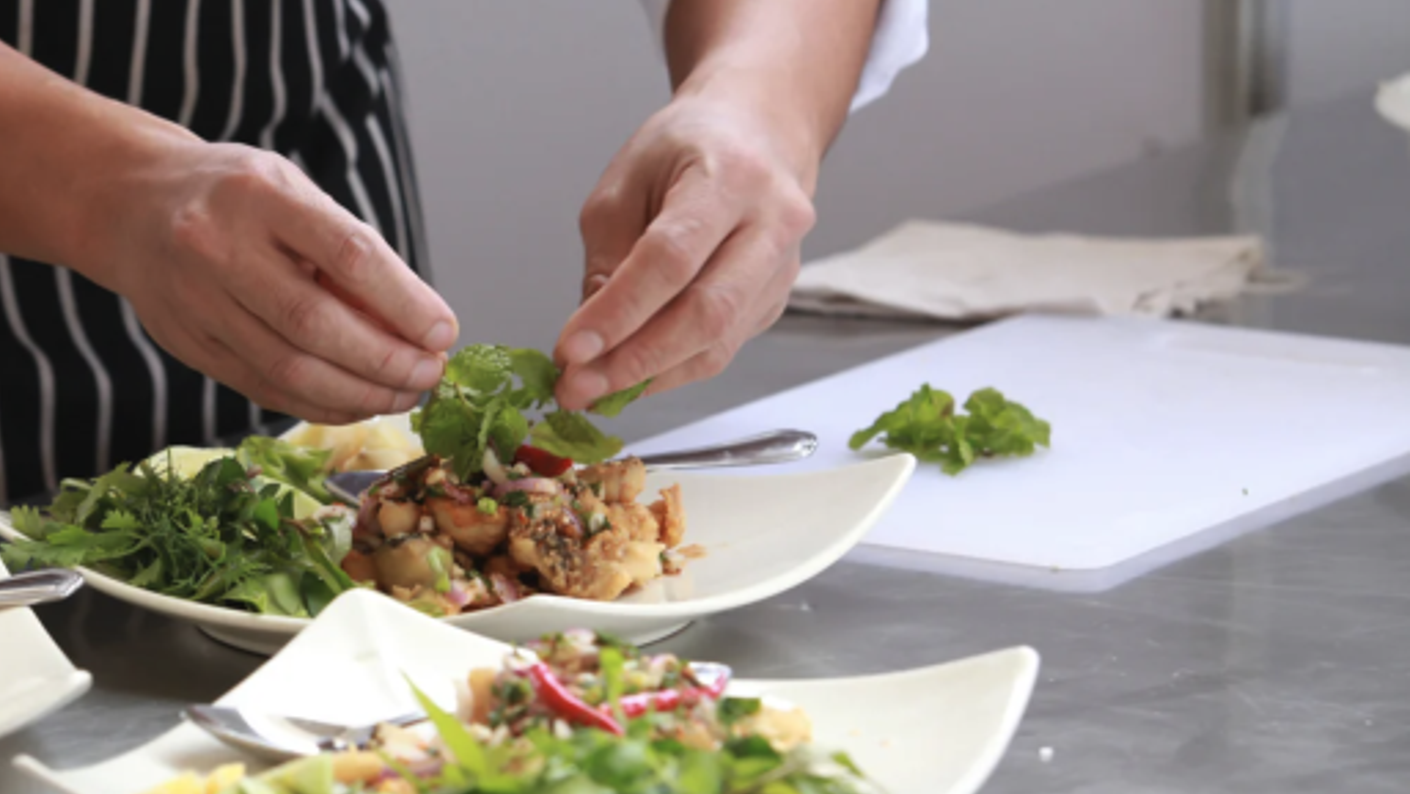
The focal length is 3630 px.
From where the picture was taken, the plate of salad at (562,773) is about 0.94 m away.
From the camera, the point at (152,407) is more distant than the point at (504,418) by 0.39 m.
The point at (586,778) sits 0.94 m from the camera.
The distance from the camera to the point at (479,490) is 1.28 m.
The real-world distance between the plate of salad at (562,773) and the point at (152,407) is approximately 0.77 m.
